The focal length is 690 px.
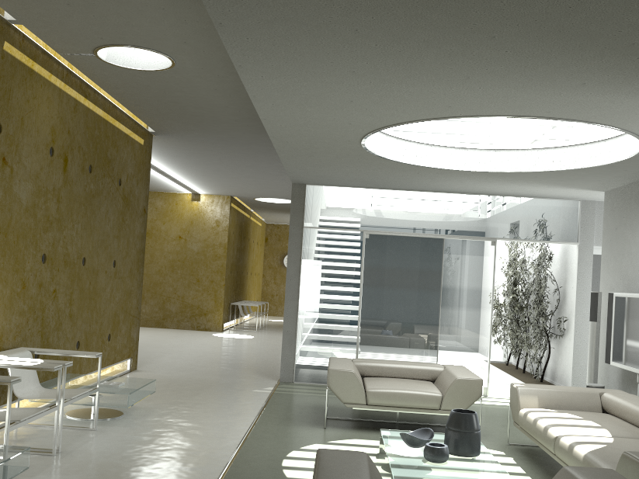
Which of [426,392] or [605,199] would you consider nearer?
[426,392]

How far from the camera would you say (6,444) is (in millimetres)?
4267

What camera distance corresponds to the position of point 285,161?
25.1 feet

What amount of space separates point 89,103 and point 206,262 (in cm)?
945

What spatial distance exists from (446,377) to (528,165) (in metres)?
2.41

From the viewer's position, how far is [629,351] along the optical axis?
6.89m

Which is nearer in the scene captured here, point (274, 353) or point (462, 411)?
point (462, 411)

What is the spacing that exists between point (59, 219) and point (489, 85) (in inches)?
172

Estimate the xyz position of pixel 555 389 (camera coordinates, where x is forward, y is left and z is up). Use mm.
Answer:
(6082, -2097, -1332)

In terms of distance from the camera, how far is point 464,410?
5.13 m

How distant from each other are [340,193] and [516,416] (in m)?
4.27

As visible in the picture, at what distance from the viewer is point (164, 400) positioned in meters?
7.44

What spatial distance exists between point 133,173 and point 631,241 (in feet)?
19.9

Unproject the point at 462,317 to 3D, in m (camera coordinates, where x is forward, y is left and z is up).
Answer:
(9.21, -1.91, -1.04)

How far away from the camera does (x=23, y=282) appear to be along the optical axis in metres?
6.01

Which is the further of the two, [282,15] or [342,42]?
[342,42]

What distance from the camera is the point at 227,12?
343cm

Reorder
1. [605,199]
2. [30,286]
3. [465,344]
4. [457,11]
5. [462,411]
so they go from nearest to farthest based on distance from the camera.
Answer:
[457,11], [462,411], [30,286], [605,199], [465,344]

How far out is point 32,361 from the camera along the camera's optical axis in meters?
5.15

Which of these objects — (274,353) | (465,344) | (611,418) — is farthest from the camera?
(274,353)

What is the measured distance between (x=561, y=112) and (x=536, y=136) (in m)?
2.07

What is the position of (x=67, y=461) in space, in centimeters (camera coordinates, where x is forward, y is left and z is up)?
(489, 181, -159)

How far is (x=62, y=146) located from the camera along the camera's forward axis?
6.69 m
